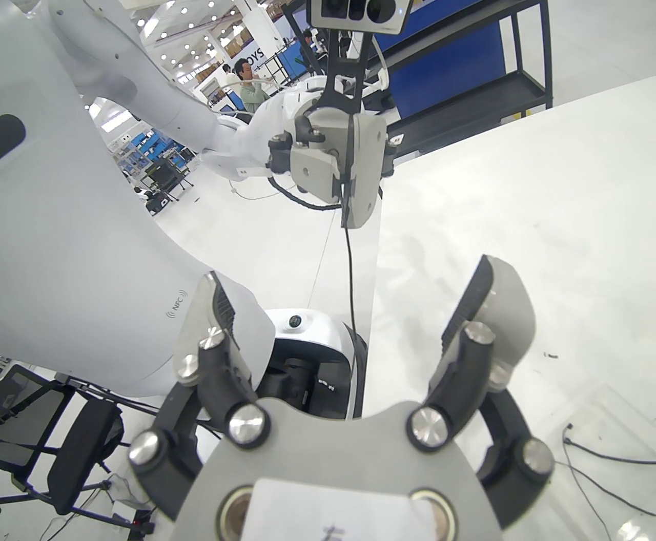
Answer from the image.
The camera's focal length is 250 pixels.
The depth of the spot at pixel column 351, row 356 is 81.3 cm.
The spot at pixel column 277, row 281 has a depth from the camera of 166.5 cm.
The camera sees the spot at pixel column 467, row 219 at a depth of 39.1 cm.
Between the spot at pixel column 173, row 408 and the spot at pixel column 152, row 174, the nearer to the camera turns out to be the spot at pixel column 173, row 408.
